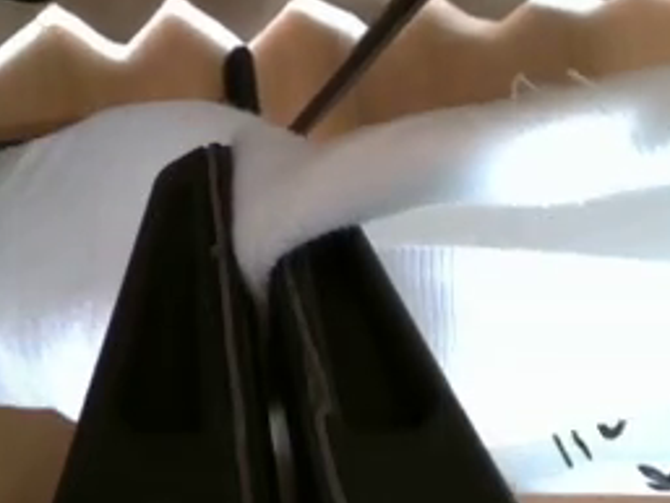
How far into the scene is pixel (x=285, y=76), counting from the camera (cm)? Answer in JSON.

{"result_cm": 128.0}

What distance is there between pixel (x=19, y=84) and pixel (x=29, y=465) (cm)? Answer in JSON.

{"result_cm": 53.8}

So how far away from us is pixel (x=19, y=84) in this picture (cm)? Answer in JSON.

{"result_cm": 116.1}

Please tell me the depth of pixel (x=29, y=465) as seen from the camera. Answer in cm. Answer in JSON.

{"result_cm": 108.5}

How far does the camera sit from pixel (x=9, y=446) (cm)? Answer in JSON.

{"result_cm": 108.1}

